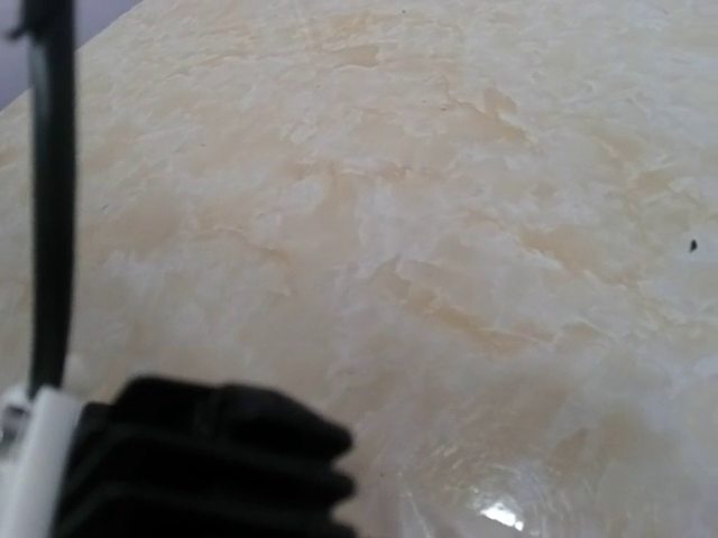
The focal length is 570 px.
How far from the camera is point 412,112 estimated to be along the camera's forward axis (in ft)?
1.03

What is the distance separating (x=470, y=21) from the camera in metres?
0.36

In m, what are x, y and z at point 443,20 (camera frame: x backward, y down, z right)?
(-0.368, -0.169, 0.061)

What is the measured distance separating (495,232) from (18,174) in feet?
1.20

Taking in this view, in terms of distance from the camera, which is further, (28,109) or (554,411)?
(28,109)

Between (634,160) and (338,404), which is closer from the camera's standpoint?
(338,404)

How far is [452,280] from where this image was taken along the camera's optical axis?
241 mm

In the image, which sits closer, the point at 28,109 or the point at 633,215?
the point at 633,215

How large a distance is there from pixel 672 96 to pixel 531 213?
0.11 meters

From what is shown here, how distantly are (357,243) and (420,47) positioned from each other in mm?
162

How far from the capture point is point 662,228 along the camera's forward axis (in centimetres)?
22.6

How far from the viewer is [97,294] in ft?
0.97

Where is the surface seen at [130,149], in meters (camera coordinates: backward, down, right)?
(-0.376, -0.083, -0.154)

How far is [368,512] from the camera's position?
0.627 ft

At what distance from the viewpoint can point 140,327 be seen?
10.74 inches

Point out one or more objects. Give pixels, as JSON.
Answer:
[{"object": "black cable", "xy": [45, 191]}, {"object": "ribbed black housing", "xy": [203, 460]}]

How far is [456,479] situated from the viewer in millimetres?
190

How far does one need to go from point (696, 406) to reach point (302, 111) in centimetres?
26.7
